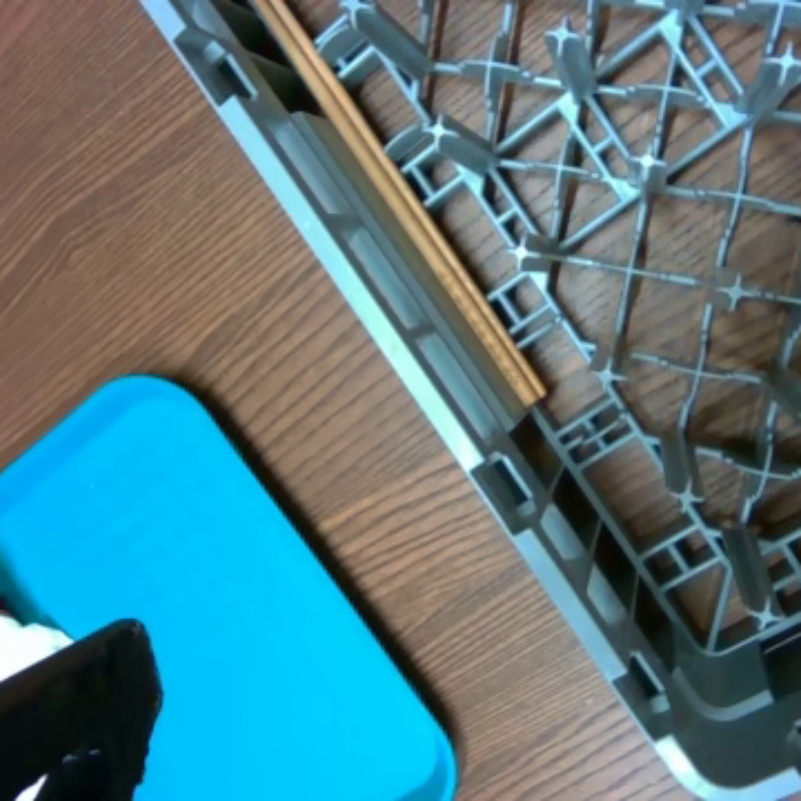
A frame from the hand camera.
Prompt: How far must I push the gripper forward so the fingertips line up with the grey dish rack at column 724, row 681?
Response: 0.170m more.

Prompt: For alignment with the grey dish rack, how much vertical motion in the tool frame does the gripper need?
Response: Nudge it 0.180m down.

Prompt: If the gripper were to line up with the grey dish rack, would it shift left or right?
Response: Right, that's it.

